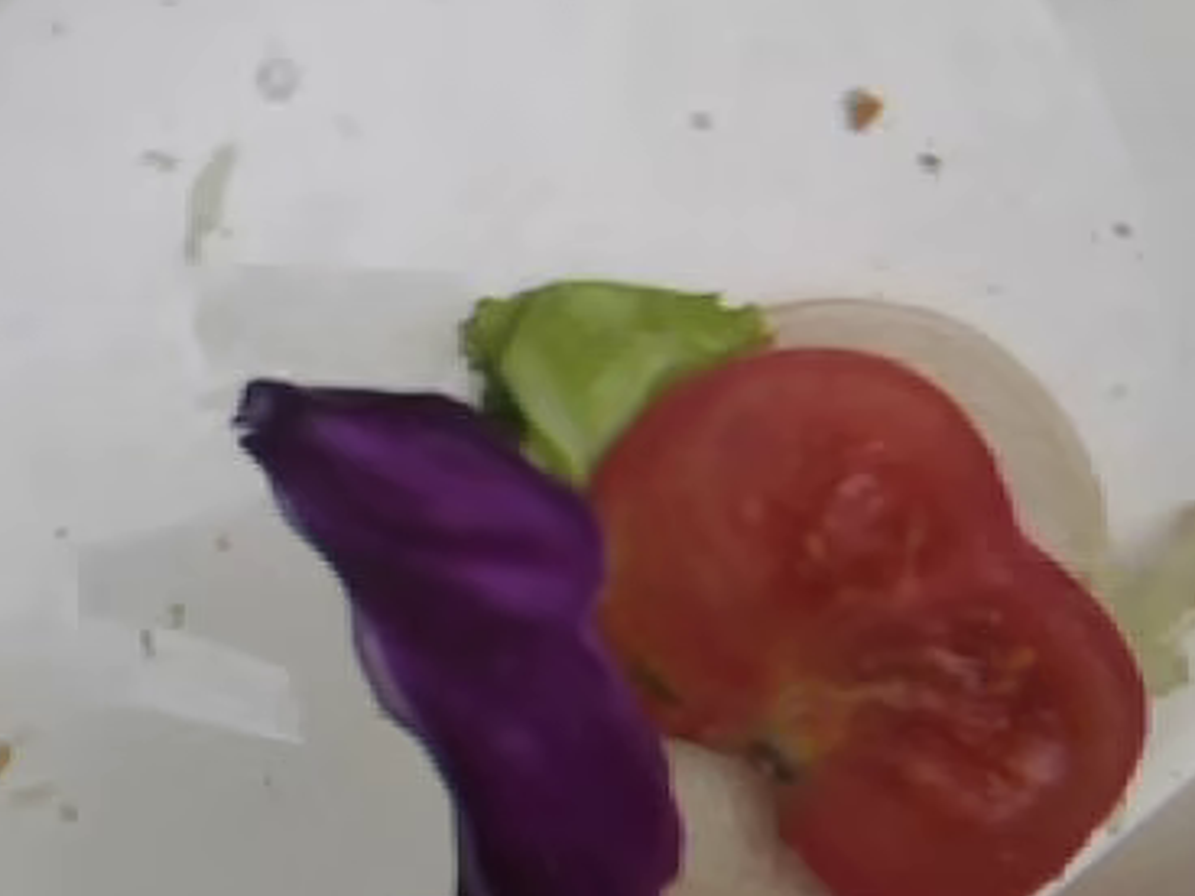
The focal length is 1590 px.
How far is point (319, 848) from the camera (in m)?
0.242
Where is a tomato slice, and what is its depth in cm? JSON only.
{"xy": [832, 611], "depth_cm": 21.3}
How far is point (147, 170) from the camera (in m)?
0.220
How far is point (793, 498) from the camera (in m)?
0.208
